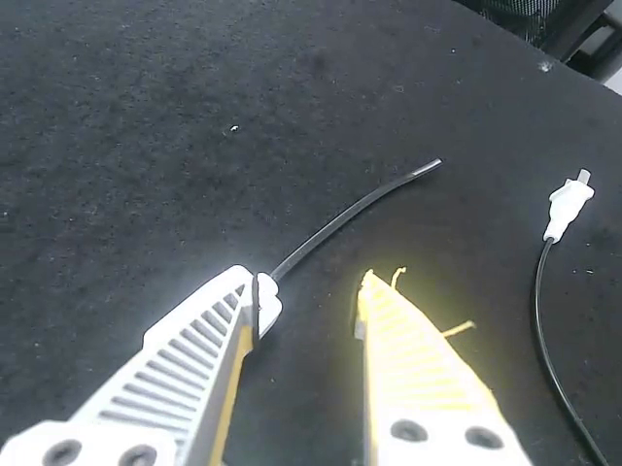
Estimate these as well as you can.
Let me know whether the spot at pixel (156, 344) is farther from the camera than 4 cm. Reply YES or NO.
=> YES
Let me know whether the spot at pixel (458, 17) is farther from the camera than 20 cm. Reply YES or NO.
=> YES
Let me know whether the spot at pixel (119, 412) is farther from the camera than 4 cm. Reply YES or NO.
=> YES
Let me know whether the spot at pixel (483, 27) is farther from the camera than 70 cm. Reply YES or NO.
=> NO
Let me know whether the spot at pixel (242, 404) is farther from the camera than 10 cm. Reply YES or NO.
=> YES
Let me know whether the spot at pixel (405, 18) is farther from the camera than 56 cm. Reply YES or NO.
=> NO
